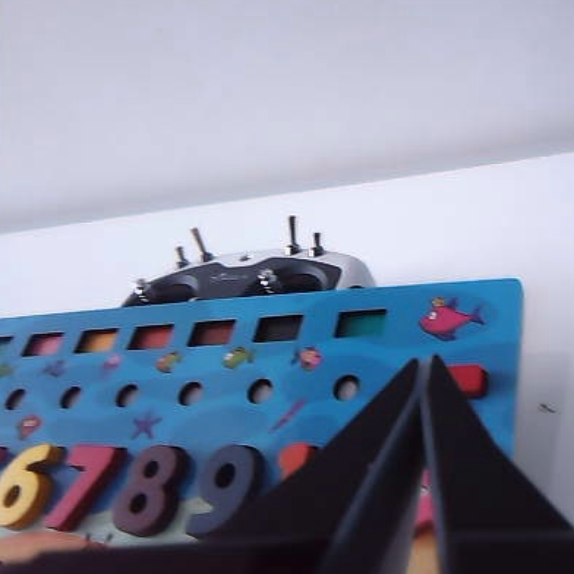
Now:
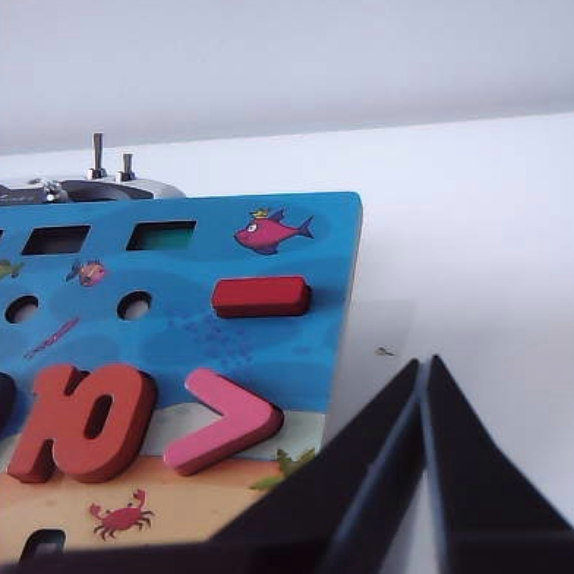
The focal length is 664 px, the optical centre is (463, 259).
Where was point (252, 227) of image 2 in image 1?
[433, 315]
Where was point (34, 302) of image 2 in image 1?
[268, 384]
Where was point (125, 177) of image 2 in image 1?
[316, 252]
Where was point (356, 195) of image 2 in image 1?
[517, 281]
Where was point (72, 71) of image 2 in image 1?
[251, 132]
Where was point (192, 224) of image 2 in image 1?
[384, 312]
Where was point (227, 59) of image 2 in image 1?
[380, 111]
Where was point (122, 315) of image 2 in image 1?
[337, 396]
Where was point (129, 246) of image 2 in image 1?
[336, 334]
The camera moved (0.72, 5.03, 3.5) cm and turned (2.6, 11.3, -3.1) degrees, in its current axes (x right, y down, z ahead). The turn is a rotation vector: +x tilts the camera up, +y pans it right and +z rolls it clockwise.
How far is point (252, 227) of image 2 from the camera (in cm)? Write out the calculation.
Same point in image 1: (433, 315)
Lens distortion: small
Corrected for the turn = (433, 315) rotated by (-2.6, -11.3, 3.1) degrees = (294, 342)
Disparity in y = 342 - 227 = 115 px
Pixels from centre = 342 - 259 = 83 px
Depth = (focal length * move down - pixels from centre * move ahead) / disparity = (664 * 5.03 - 83 * 3.5) / 115 = (3339.92 - 290.5) / 115 = 3049.42 / 115 = 26.5 cm
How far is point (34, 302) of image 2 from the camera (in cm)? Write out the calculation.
Same point in image 1: (268, 384)
Lens distortion: small
Corrected for the turn = (268, 384) rotated by (-2.6, -11.3, 3.1) degrees = (104, 412)
Disparity in y = 412 - 302 = 110 px
Pixels from centre = 412 - 259 = 153 px
Depth = (focal length * move down - pixels from centre * move ahead) / disparity = (664 * 5.03 - 153 * 3.5) / 110 = (3339.92 - 535.5) / 110 = 2804.42 / 110 = 25.5 cm
